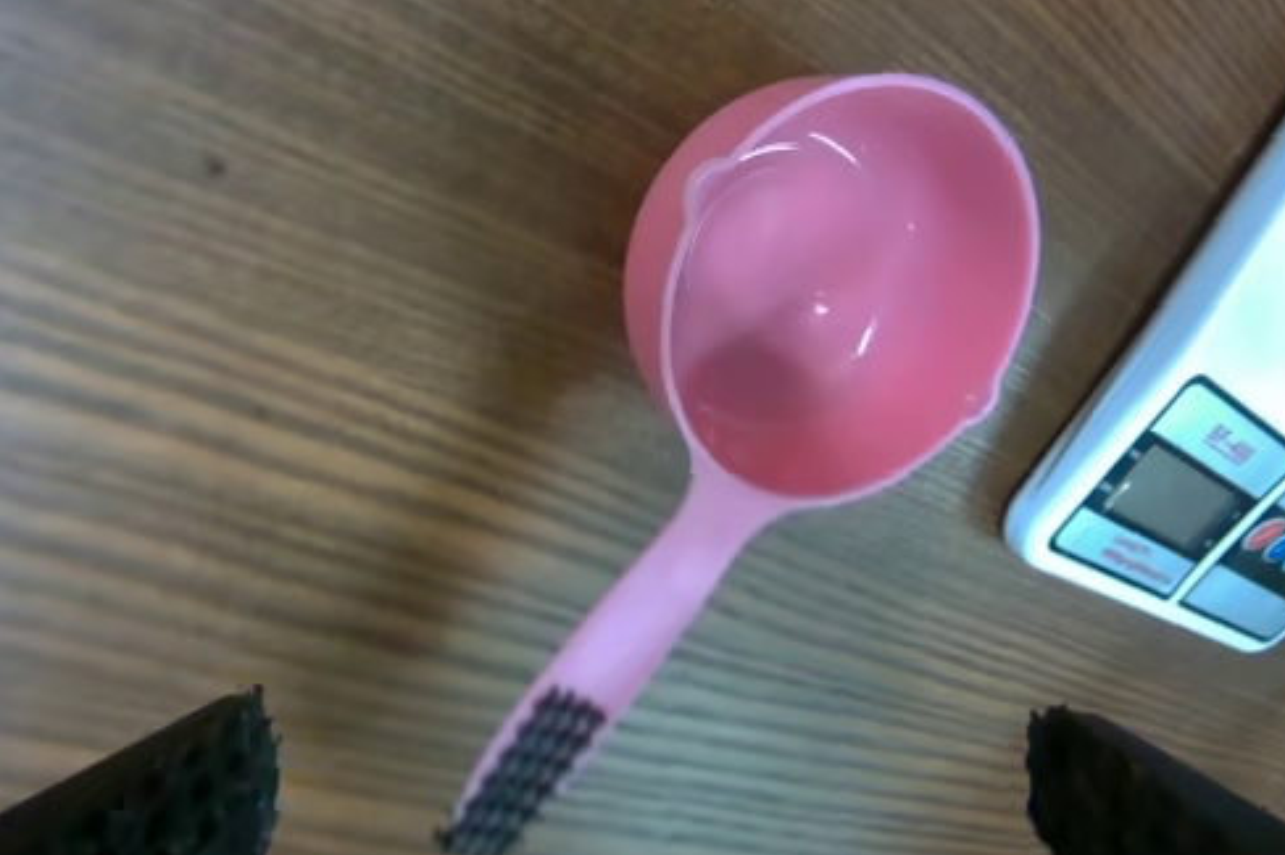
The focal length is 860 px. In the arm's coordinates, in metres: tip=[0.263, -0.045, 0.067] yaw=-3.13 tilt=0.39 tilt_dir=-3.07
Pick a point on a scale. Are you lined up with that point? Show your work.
Scale: at (1259, 445)
Where the gripper would land: (505, 447)
Gap right in the image ≈ 0.196 m
Gap up in the image ≈ -0.022 m
Image right, in the arm's axes = (cos(yaw), sin(yaw)) = (cos(-3.13), sin(-3.13)) = (-1.000, -0.012)
Image up, in the arm's axes = (-sin(yaw), cos(yaw)) = (0.012, -1.000)
Move = gap right × image right + gap up × image up = 0.196 × (-1.000, -0.012) + (-0.022) × (0.012, -1.000) = (-0.196, 0.020) m
Target = tip + move = (0.263, -0.045) + (-0.196, 0.020) = (0.067, -0.025) m
Length of the move = √((-0.196)² + 0.020²) = 0.197 m
Lined up (within 0.02 m)? 0.197 ≥ 0.02, so no
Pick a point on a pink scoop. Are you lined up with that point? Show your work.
Pink scoop: at (833, 259)
Where the gripper would land: (505, 447)
Gap right in the image ≈ 0.067 m
Gap up in the image ≈ 0.033 m
Image right, in the arm's axes = (cos(yaw), sin(yaw)) = (cos(-3.13), sin(-3.13)) = (-1.000, -0.012)
Image up, in the arm's axes = (-sin(yaw), cos(yaw)) = (0.012, -1.000)
Move = gap right × image right + gap up × image up = 0.067 × (-1.000, -0.012) + 0.033 × (0.012, -1.000) = (-0.067, -0.034) m
Target = tip + move = (0.263, -0.045) + (-0.067, -0.034) = (0.196, -0.079) m
Length of the move = √((-0.067)² + (-0.034)²) = 0.075 m
Lined up (within 0.02 m)? 0.075 ≥ 0.02, so no
